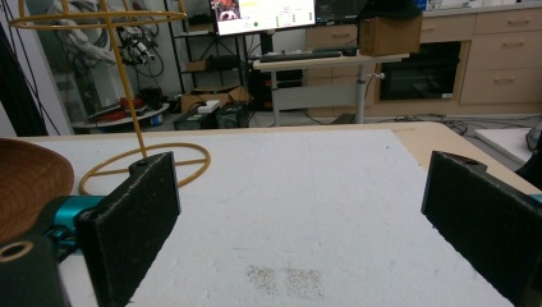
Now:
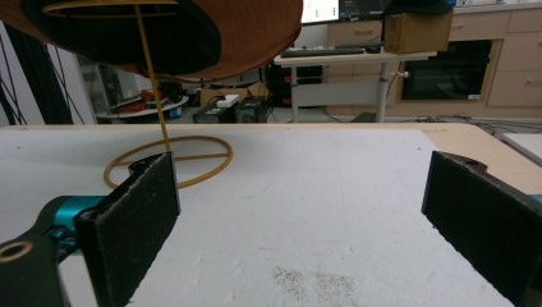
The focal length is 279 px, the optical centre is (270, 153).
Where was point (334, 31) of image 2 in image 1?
[312, 35]
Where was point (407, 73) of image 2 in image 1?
[383, 74]
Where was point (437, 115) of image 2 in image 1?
[414, 114]
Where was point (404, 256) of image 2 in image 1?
[368, 248]
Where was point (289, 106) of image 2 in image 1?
[270, 110]
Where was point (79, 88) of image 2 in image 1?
[54, 98]
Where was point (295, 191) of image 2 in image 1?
[270, 192]
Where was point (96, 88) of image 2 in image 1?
[72, 98]
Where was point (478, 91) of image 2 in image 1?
[451, 90]
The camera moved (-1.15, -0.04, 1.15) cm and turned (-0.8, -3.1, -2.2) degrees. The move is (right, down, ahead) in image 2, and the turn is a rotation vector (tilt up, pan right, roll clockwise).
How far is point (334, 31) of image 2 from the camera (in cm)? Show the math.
Match in image 1: (312, 35)
Lens distortion: small
Corrected for the turn = (312, 35) rotated by (0.8, 3.1, 2.2) degrees = (333, 31)
Shift in x = 333 − 334 = -1 px, too small to triangulate
Estimated depth ≈ 245.3 cm
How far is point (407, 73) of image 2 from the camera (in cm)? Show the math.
Match in image 1: (383, 74)
Lens distortion: small
Corrected for the turn = (383, 74) rotated by (0.8, 3.1, 2.2) degrees = (405, 73)
Shift in x = 405 − 407 = -2 px, too small to triangulate
Estimated depth ≈ 247.3 cm
